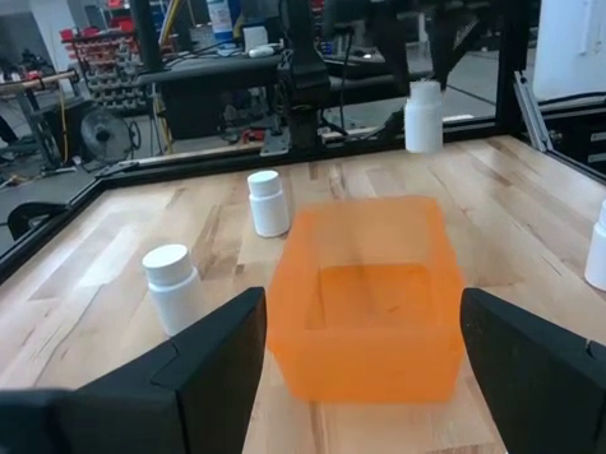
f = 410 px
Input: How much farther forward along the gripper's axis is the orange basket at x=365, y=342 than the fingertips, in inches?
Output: 4.4 inches
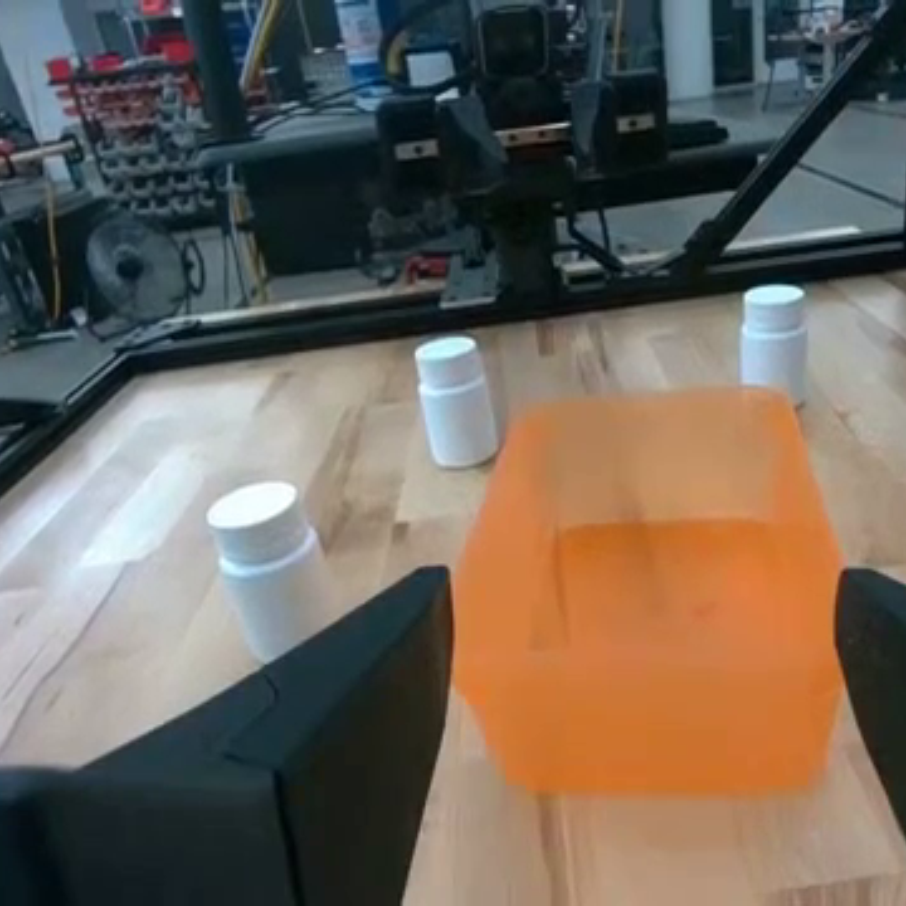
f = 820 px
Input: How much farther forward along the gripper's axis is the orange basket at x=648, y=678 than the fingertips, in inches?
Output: 4.4 inches
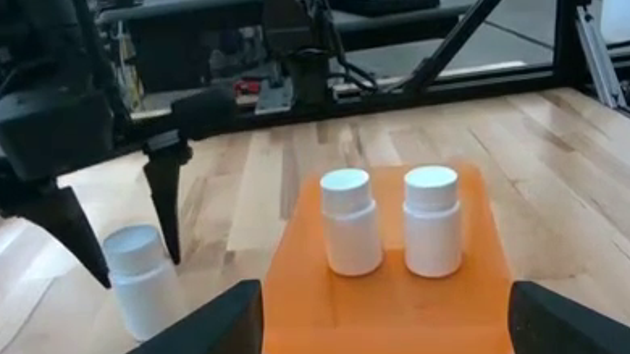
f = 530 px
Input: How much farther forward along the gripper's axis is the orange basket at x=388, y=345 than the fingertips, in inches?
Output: 4.3 inches
